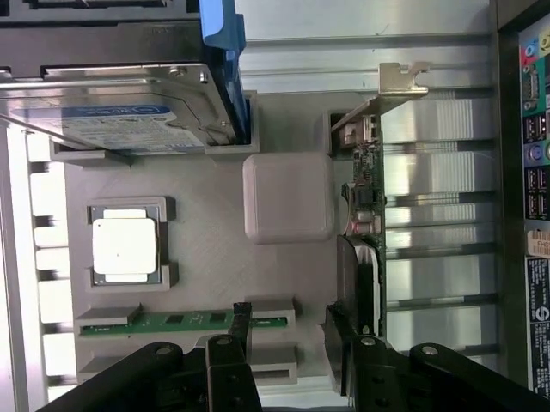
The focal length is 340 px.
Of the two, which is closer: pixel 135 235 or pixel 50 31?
pixel 50 31

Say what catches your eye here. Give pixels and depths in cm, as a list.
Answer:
- memory stick (180, 319): 23.4 cm
- square processor chip (125, 245): 22.8 cm
- hard drive (120, 111): 13.0 cm
- gpu (369, 196): 17.6 cm

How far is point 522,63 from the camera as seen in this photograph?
0.233m

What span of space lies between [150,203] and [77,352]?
124 mm

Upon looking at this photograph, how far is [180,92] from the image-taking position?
11.2 centimetres

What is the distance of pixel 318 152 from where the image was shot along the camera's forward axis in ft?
0.356

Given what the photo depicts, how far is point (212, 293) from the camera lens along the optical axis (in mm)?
247

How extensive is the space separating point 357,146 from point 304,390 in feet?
0.616

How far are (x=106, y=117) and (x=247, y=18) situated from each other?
0.161m

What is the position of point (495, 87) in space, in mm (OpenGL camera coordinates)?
(160, 89, -242)

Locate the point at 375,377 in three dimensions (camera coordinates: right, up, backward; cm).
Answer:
(2.5, -4.2, -8.4)

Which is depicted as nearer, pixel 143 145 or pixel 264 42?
pixel 143 145

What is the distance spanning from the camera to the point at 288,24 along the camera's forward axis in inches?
9.83

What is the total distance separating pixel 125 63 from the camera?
0.309 ft

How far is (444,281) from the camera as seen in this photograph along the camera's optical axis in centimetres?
25.8

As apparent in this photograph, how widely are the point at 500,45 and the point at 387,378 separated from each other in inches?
10.08

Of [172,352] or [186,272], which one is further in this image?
[186,272]

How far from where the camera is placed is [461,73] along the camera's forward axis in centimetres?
25.3
